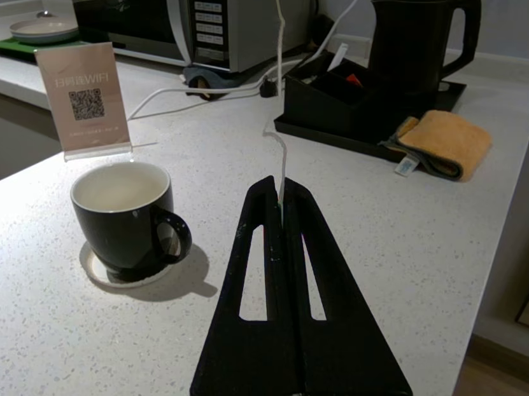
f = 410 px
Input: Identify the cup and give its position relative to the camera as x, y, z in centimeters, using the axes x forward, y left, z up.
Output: 36.4, 9.7, -1.0
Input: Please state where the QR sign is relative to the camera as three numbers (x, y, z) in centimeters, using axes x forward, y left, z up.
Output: 58.5, 22.5, 16.6
